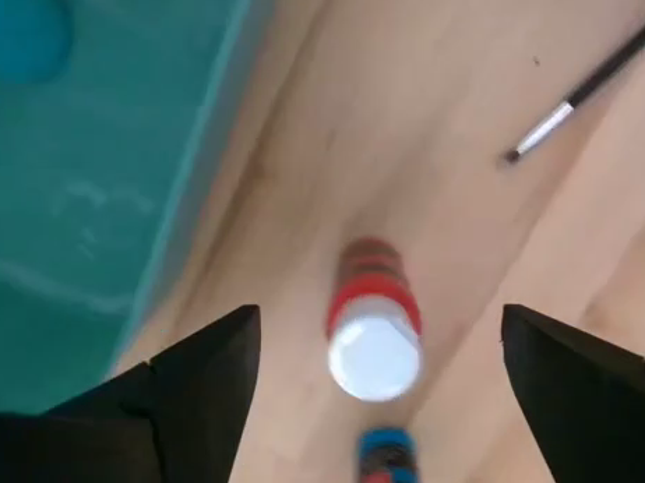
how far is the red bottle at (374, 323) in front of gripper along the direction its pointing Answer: around 1.9 cm
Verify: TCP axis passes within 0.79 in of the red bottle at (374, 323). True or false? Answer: true
